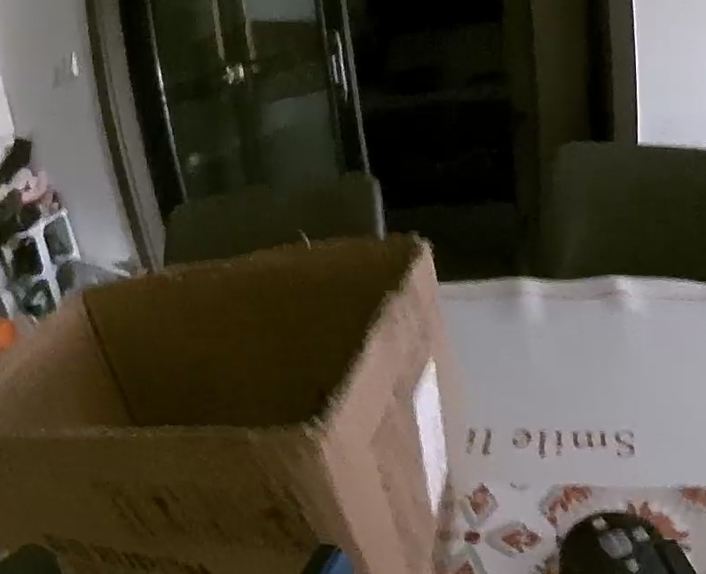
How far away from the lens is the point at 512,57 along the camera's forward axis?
1.40 metres

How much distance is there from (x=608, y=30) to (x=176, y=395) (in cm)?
122.6

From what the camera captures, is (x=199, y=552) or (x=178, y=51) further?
(x=178, y=51)

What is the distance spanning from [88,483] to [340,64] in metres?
1.46

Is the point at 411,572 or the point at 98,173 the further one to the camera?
the point at 98,173

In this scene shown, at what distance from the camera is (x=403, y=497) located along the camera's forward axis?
0.18 m

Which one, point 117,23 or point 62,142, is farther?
point 62,142

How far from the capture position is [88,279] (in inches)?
71.04

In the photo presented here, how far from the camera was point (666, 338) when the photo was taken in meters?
0.40

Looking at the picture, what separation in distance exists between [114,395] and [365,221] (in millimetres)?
393

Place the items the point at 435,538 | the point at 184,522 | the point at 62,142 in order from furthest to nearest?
1. the point at 62,142
2. the point at 435,538
3. the point at 184,522

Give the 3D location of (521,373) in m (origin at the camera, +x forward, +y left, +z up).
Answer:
(0.398, -0.127, -0.065)

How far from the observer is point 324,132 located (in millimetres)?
1569

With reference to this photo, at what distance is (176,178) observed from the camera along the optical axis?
1797 mm

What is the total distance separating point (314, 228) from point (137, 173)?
1306mm

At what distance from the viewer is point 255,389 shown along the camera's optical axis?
317 millimetres

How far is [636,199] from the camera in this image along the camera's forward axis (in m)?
0.64

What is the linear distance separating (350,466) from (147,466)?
0.06 meters

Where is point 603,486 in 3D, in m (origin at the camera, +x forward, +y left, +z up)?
(0.270, -0.140, -0.111)

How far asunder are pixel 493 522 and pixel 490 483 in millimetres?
32

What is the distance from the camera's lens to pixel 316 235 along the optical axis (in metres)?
0.70

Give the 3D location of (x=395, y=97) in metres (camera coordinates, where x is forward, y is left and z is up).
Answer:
(1.513, -0.094, 0.548)

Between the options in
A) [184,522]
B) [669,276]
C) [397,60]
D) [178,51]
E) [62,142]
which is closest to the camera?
[184,522]
